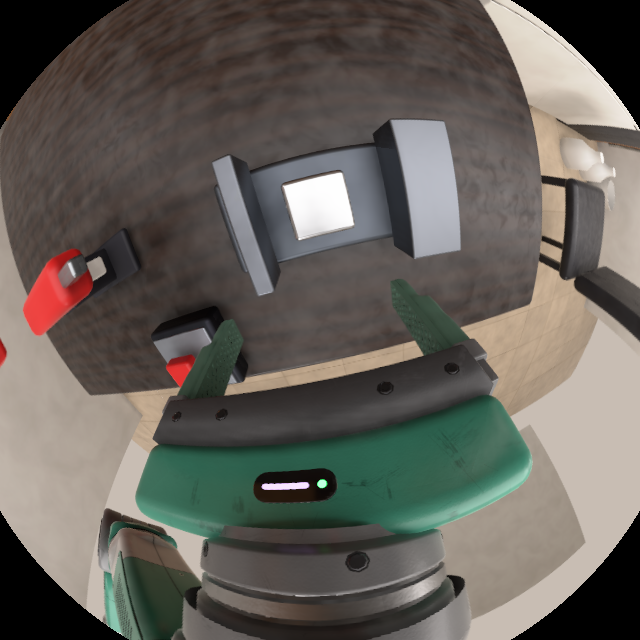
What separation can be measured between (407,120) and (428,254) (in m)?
0.13

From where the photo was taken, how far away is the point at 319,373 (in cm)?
143.8

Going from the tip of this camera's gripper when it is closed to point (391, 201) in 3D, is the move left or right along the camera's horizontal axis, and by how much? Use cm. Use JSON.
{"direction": "right", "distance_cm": 8.2}

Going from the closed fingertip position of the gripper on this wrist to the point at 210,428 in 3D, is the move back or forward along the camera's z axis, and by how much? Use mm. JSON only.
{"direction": "back", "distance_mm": 95}

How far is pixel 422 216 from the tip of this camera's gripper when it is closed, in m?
0.14

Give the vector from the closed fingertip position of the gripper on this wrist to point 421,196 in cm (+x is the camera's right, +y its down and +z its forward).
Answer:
(9.8, -10.8, 1.7)

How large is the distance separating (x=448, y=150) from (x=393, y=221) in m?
0.10

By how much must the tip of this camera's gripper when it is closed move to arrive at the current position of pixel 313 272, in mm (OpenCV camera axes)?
(-3, -59, 146)

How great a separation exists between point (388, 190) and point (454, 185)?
72 millimetres

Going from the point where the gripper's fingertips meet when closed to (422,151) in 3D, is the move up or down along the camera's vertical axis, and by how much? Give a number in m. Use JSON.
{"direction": "up", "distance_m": 0.145}

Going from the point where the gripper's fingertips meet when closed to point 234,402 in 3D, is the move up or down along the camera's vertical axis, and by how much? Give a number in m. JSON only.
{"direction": "down", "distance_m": 0.032}

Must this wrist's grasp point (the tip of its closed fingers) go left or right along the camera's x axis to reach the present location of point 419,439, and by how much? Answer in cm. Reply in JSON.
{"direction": "right", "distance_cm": 2.8}

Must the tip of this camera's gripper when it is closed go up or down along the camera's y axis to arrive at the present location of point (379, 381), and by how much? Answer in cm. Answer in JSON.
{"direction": "down", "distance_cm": 2.3}

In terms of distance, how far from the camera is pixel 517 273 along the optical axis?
1.003ft

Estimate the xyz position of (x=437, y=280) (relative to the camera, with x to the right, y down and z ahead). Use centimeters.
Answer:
(18.2, -6.1, 31.1)

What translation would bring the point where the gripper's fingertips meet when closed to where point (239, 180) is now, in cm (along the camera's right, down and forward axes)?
(-6.5, -11.6, 0.8)

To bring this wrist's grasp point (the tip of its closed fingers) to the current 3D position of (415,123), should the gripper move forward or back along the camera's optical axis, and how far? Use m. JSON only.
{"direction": "back", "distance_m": 0.020}

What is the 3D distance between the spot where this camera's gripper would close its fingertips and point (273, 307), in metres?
0.18

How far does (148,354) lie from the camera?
360mm

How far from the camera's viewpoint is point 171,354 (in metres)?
0.30
